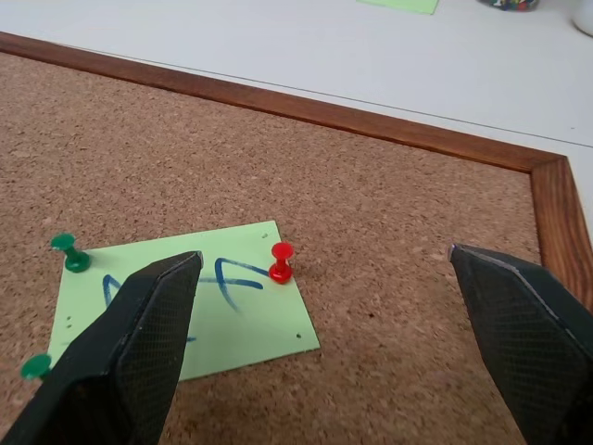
Along the viewing direction, how far away is the green note near <239, 323>? Tell me briefly.
The green note near <239, 323> lies at roughly 11 centimeters from the camera.

Along the viewing direction, how far away is the point at <188, 36>? Tell me briefly.
The point at <188, 36> lies at roughly 26 centimeters from the camera.

Along the viewing direction, how far away is the point at <348, 184>? Tell me briefly.
The point at <348, 184> lies at roughly 15 centimeters from the camera.

